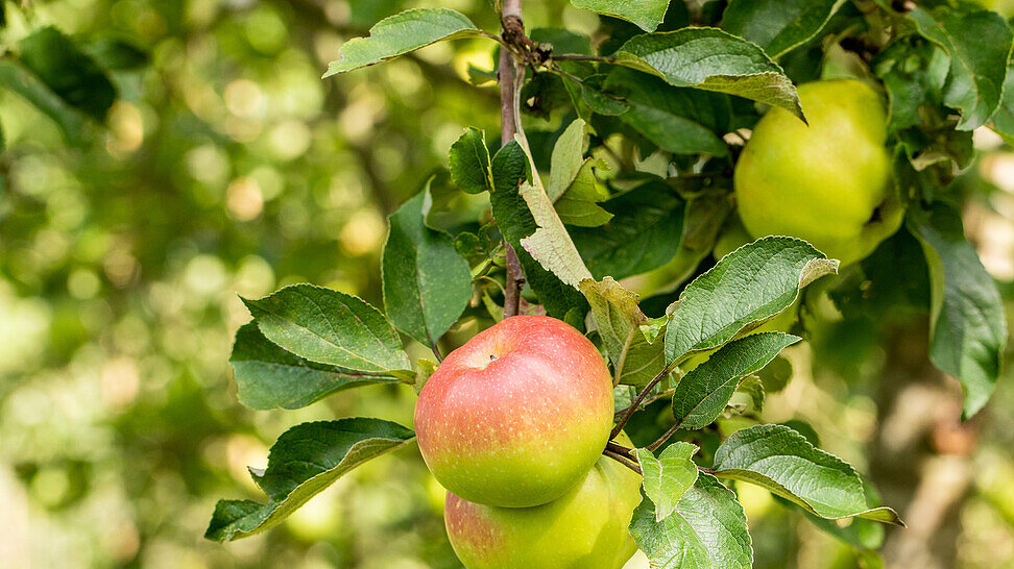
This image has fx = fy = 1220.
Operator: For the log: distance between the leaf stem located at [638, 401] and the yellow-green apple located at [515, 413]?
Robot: 5.6cm
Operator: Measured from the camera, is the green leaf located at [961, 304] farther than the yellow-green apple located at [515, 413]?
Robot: yes
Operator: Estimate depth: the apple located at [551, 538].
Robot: 43.4cm
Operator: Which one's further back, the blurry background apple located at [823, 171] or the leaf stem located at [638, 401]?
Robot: the blurry background apple
